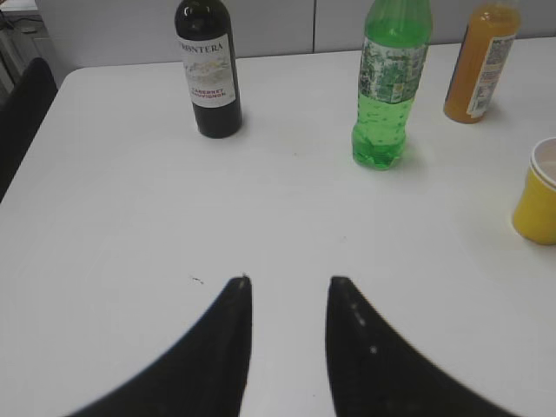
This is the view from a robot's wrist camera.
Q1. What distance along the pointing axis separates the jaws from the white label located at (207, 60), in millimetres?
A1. About 398 millimetres.

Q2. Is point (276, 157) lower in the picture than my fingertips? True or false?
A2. False.

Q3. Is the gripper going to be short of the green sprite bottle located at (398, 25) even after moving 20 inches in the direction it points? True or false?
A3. False

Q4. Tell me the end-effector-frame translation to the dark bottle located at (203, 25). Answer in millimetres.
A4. It's 86 millimetres to the left, 83 millimetres up and 387 millimetres forward.

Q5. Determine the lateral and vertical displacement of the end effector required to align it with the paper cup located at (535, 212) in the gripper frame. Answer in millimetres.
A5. The sideways and vertical offset from the gripper's axis to the paper cup located at (535, 212) is 237 millimetres to the right and 84 millimetres down.

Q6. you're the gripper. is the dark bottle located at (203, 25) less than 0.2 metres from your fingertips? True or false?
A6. False

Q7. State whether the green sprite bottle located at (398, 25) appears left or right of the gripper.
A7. Right.

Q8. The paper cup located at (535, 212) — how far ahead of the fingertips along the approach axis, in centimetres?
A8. Around 27.7 centimetres to go.

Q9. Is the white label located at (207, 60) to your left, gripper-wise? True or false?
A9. True

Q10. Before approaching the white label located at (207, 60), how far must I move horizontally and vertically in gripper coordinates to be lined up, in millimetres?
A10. The in-plane displacement from the gripper axis to the white label located at (207, 60) amounts to 86 millimetres to the left and 48 millimetres up.

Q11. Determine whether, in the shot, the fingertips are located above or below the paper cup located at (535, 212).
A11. In the shot, the fingertips are below the paper cup located at (535, 212).

